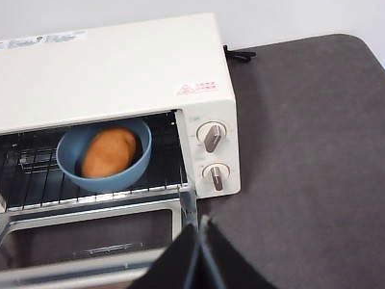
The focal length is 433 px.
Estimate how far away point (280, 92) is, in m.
0.82
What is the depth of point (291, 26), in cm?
92.0
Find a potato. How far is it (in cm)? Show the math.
Location: (109, 151)
Endpoints: (86, 152), (137, 152)
Span in the image = 137 − 86 = 51 px
Real span ≈ 6.6 cm
Depth = focal length × real span ÷ span in the image = 433 × 6.6 ÷ 51 = 56.0 cm
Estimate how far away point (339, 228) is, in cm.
60.5
